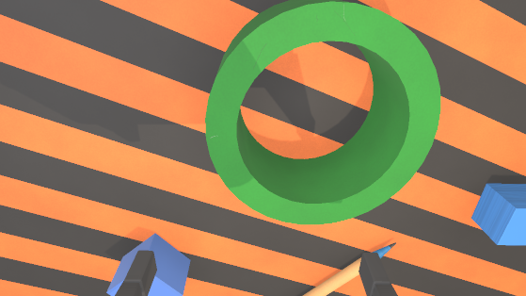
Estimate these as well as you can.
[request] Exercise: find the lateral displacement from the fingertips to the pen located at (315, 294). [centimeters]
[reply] Compared with the fingertips, the pen located at (315, 294) sits off to the side by 4.2 centimeters right.
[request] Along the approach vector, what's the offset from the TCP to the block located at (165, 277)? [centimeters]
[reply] The approach depth from the fingertips to the block located at (165, 277) is about 5.2 centimeters.
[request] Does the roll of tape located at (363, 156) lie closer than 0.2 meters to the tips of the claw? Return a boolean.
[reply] true
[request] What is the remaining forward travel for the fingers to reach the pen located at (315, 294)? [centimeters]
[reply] For the fingertips to be even with the pen located at (315, 294), the arm must advance 7.7 centimeters.
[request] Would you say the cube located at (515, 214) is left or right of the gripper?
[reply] To bring the tool in line with the cube located at (515, 214), nudge it right.
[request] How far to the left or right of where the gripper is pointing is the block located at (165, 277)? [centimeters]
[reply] Compared with the fingertips, the block located at (165, 277) sits off to the side by 6.1 centimeters left.
